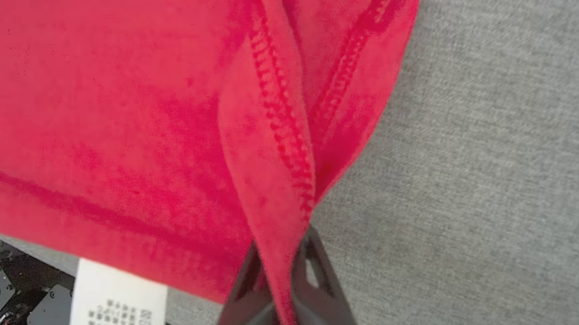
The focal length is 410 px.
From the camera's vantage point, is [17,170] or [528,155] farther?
[17,170]

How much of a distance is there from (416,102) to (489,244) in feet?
0.167

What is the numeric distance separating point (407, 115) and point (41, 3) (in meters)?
0.157

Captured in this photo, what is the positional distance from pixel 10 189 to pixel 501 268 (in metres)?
0.206

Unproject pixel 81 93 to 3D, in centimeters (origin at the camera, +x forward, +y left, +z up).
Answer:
(17.2, 8.7, 2.9)

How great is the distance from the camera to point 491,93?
0.129 metres

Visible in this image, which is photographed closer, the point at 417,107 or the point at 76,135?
the point at 417,107

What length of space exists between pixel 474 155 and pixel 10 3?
0.645 ft

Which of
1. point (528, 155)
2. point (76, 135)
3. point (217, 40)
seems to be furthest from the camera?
point (76, 135)

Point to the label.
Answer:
[119,319]

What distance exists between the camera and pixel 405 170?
0.451ft

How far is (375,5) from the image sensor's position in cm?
13.0

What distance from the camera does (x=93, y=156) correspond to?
6.81 inches

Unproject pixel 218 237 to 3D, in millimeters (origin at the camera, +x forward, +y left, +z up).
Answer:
(159, 28, -30)

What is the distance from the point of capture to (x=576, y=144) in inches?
4.85

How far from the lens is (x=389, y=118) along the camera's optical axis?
13.8 centimetres

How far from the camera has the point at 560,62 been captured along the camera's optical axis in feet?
0.404

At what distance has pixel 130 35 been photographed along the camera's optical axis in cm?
16.4
